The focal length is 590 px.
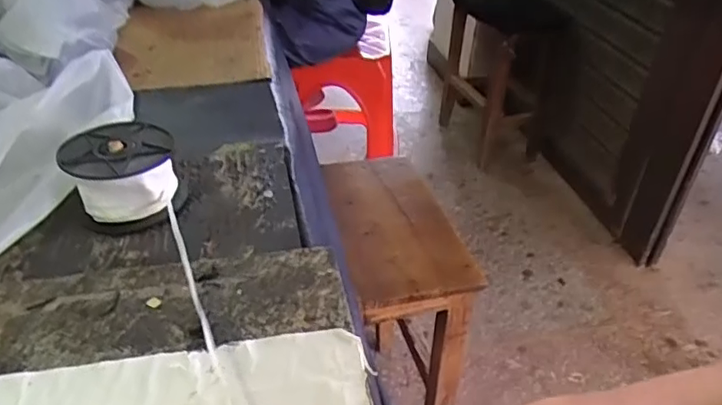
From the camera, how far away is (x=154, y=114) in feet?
2.314

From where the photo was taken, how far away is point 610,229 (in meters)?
1.818

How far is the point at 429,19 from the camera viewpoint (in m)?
2.807

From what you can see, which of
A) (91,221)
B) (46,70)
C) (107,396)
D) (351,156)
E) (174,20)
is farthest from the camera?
(351,156)

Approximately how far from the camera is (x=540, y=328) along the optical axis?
142.4 cm

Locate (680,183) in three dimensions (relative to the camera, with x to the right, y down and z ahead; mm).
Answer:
(787, -46, 1460)

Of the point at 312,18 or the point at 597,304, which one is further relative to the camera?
the point at 597,304

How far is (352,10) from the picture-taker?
4.628ft

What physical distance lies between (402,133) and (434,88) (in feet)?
1.190

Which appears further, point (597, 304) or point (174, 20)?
point (597, 304)

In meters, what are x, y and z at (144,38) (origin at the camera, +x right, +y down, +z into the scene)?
(-0.314, -0.238, 0.861)

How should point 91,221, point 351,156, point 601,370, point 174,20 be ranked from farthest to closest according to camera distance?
point 351,156 → point 601,370 → point 174,20 → point 91,221

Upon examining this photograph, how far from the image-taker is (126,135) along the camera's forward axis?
1.686 feet

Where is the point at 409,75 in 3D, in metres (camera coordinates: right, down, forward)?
(0.211, -0.560, 2.614)

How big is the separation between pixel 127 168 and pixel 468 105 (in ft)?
6.067

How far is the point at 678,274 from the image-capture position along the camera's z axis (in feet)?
5.439

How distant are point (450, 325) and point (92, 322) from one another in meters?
0.568

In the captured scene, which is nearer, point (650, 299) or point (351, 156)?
point (650, 299)

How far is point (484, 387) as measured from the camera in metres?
1.280

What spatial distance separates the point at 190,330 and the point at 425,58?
8.123ft

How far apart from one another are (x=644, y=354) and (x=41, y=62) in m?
1.289

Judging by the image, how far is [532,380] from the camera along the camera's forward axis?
1.267m

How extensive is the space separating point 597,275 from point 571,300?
0.465 feet
